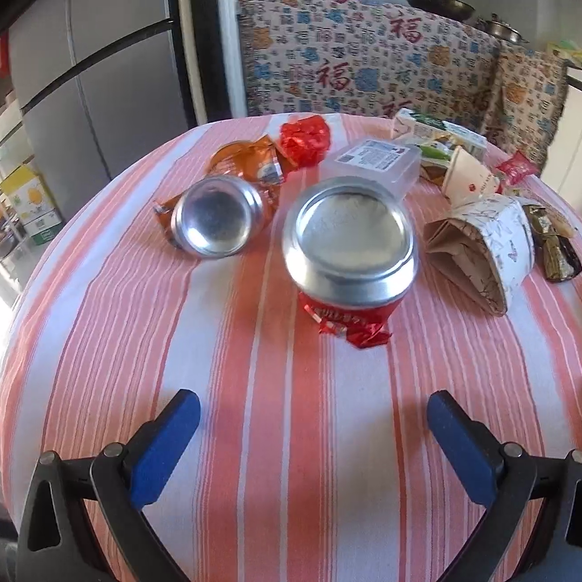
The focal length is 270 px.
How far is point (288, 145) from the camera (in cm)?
21.9
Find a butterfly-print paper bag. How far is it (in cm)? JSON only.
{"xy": [480, 245], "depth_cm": 12.6}
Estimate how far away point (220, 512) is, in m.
0.084
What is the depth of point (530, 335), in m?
0.130
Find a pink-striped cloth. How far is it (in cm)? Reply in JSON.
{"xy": [313, 469], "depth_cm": 9.6}
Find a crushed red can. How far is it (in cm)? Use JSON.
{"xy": [348, 237], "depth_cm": 10.3}
